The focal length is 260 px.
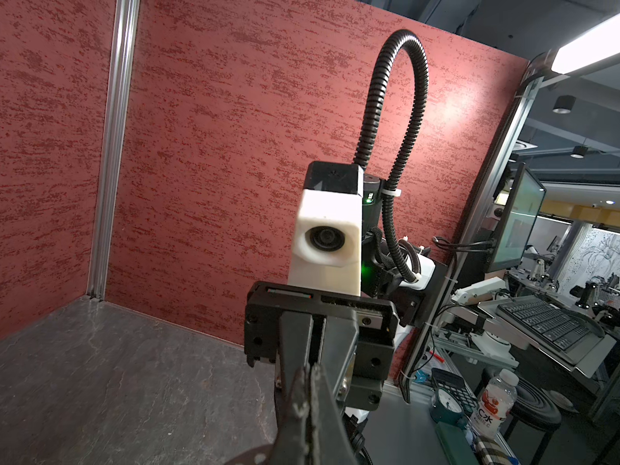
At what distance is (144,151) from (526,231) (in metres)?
1.115

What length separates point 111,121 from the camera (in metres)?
0.714

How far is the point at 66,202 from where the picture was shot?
667 millimetres

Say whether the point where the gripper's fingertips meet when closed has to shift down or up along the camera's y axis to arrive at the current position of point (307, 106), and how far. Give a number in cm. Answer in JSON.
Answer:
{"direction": "up", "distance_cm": 36.8}

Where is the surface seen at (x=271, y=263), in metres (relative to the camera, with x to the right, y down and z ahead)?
(-0.117, 0.089, 0.804)

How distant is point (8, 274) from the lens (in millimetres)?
578

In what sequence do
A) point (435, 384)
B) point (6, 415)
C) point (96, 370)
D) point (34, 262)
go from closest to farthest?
point (6, 415) → point (96, 370) → point (34, 262) → point (435, 384)

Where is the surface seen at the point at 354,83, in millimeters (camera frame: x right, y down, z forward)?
(118, -367, 685)

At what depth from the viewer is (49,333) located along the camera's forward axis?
2.079ft

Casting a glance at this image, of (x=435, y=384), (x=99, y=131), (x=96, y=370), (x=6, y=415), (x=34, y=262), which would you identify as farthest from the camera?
(x=435, y=384)

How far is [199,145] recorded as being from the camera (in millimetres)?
742

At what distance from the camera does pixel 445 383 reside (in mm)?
876

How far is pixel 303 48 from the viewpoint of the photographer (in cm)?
67.5

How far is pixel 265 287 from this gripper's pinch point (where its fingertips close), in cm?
9.2

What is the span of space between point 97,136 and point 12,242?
11.90 inches

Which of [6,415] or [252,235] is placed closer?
[6,415]

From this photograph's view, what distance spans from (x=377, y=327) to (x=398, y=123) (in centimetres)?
65.2

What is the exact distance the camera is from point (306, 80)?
2.266ft

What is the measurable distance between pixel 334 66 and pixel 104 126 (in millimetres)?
643

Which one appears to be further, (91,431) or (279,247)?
(279,247)

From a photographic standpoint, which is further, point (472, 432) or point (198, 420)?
point (472, 432)

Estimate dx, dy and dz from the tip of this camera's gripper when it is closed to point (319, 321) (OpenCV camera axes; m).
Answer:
(0.007, 0.002, 0.069)

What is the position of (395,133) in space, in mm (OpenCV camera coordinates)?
(232, -250, 706)

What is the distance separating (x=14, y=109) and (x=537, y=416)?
1997mm

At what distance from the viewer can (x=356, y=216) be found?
12.6 cm

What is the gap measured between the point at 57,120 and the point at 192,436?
2.307 feet

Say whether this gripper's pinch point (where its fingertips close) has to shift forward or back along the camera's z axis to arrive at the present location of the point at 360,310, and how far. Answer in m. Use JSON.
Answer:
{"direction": "forward", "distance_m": 0.080}
